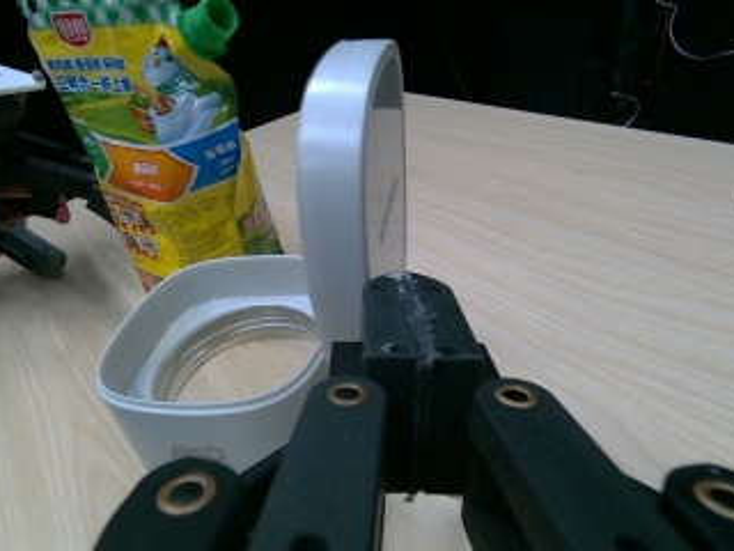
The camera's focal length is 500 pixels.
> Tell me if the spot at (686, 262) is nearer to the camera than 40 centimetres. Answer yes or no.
Yes
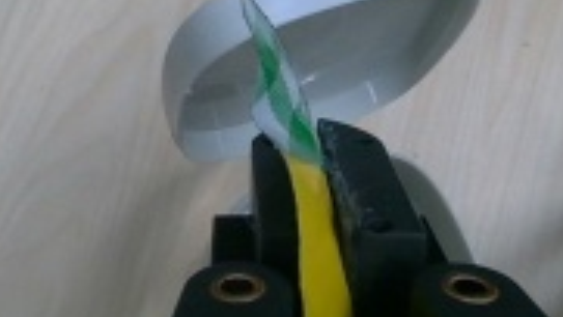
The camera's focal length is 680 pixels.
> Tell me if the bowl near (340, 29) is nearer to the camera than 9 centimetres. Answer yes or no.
No
